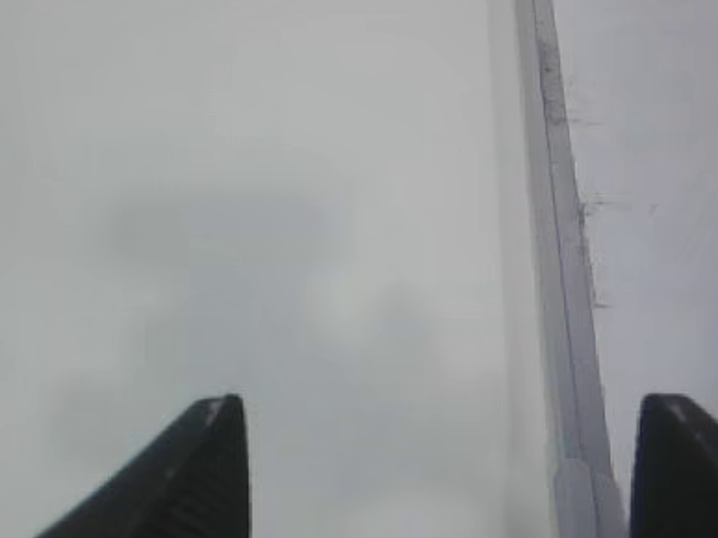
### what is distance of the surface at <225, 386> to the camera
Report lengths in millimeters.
Approx. 354 mm

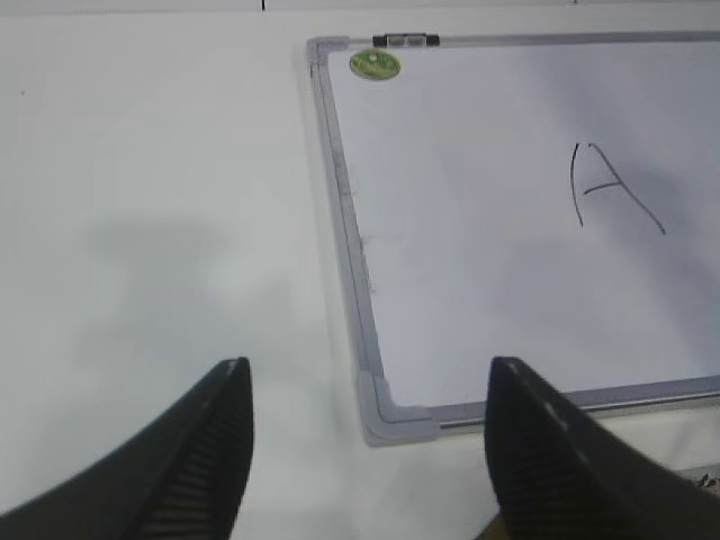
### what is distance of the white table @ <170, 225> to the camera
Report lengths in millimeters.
Approx. 456 mm

